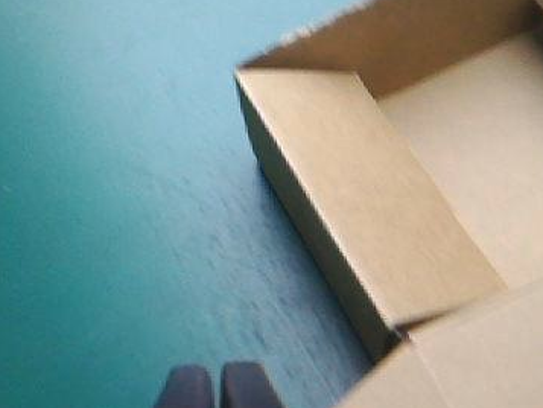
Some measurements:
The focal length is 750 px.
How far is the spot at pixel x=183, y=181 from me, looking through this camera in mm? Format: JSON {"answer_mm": 498}
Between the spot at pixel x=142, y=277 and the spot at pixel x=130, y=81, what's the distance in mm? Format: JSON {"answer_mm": 149}
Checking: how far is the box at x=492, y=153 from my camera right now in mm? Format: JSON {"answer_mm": 471}
